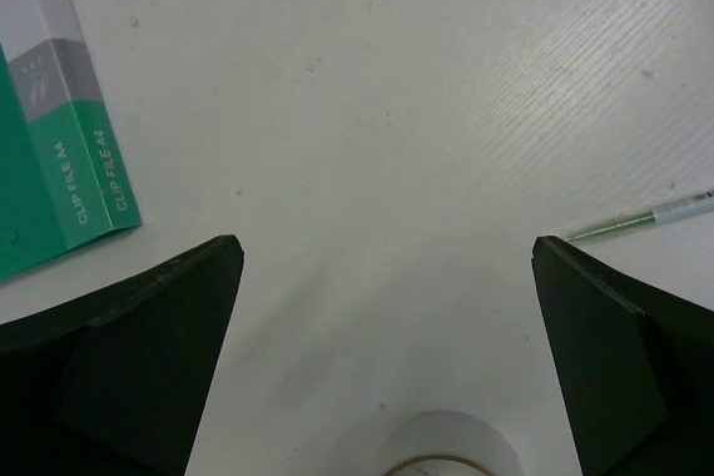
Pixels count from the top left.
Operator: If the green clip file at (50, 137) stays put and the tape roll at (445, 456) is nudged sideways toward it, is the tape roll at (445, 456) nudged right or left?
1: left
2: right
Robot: 1
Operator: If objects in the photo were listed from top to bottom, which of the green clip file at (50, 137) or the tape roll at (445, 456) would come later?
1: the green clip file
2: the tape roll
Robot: 2
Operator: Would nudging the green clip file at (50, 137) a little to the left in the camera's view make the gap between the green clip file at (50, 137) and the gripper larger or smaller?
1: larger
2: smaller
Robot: 1
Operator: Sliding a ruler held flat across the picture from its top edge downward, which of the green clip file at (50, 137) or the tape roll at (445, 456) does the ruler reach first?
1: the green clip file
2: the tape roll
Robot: 1
